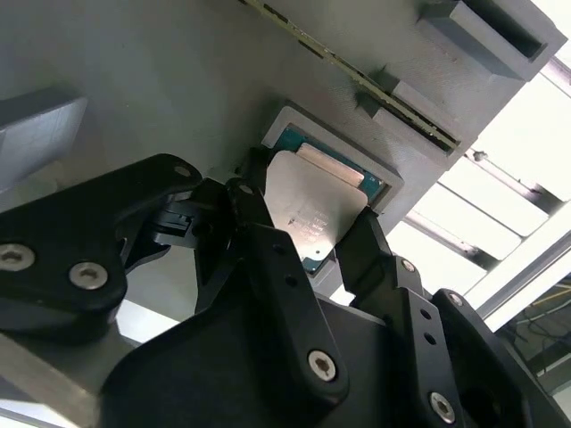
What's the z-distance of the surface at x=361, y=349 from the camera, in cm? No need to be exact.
8 cm

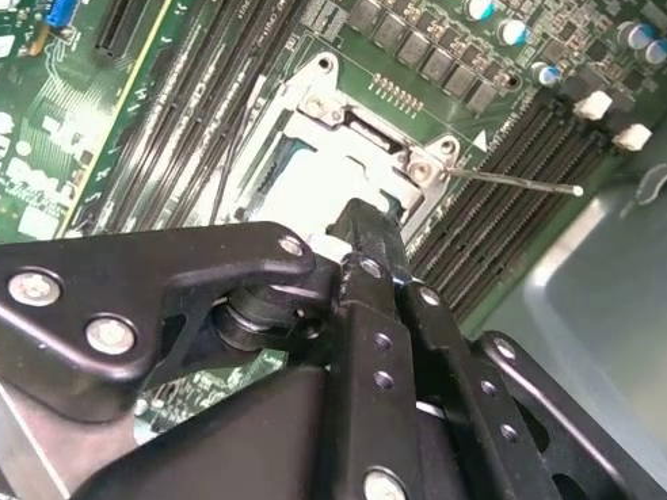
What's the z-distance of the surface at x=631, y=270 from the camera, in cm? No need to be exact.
19 cm

